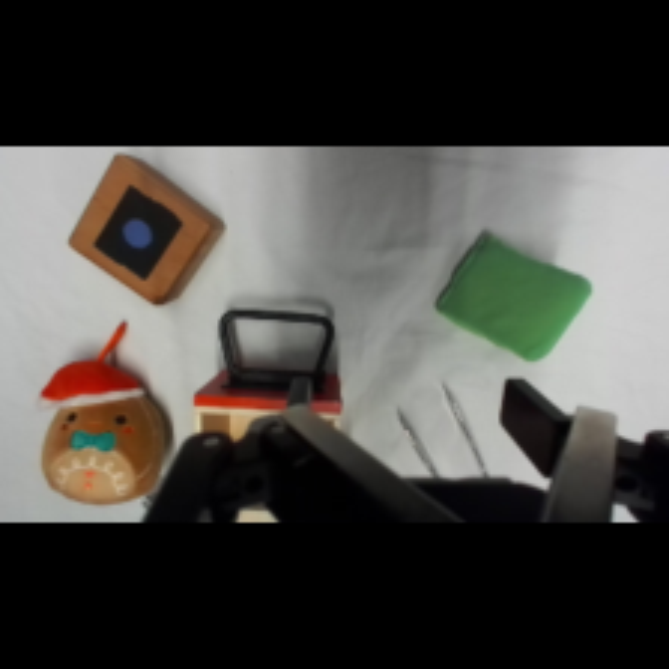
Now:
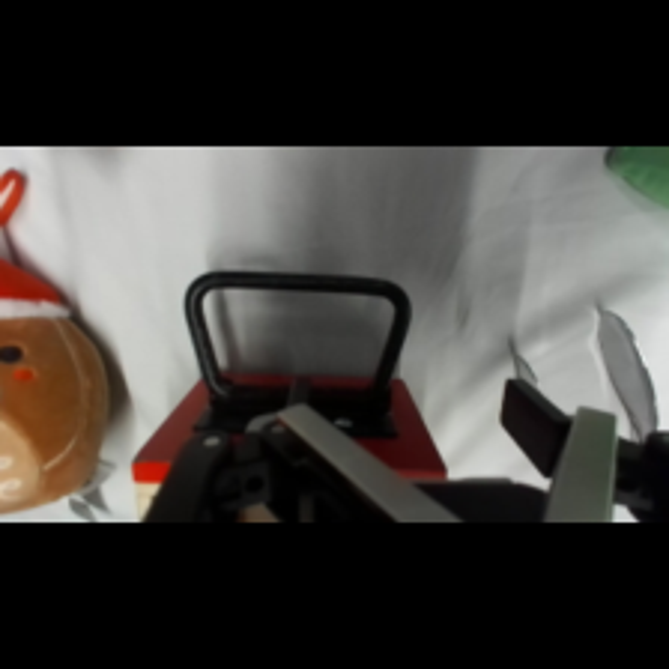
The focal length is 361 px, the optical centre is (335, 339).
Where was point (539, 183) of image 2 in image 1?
[399, 318]
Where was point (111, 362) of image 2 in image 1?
[164, 417]
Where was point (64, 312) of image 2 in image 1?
[142, 392]
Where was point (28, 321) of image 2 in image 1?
[127, 400]
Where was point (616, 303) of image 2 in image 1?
[453, 379]
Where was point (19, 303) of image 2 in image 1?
[122, 391]
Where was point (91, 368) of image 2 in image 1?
[157, 423]
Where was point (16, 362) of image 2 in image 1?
[124, 423]
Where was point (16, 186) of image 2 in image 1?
[119, 328]
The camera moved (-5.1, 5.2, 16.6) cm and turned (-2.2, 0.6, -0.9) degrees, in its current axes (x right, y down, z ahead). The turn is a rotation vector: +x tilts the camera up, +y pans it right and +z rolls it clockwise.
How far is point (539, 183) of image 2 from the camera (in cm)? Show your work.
Match in image 1: (399, 318)
Lens distortion: small
Corrected for the turn = (399, 318) rotated by (2.2, -0.6, 0.9) degrees = (396, 305)
Parallax in x = 396 - 539 = -143 px
Pixels from centre = 396 - 335 = 61 px
Depth = (focal length · move right - pixels from centre · move ahead) / parallax = (361 · (-5.1) - 61 · 16.6) / (-143) = (-1841.1 - 1012.6) / (-143) = -2853.7 / (-143) = 20.0 cm
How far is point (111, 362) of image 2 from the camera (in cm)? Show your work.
Match in image 1: (164, 417)
Lens distortion: small
Corrected for the turn = (164, 417) rotated by (2.2, -0.6, 0.9) degrees = (160, 400)
Parallax in x = 160 - 111 = 49 px
Pixels from centre = 160 - 335 = -175 px
Depth = (focal length · move right - pixels from centre · move ahead) / parallax = (361 · (-5.1) - (-175) · 16.6) / 49 = (-1841.1 - (-2905)) / 49 = 1063.9 / 49 = 21.7 cm
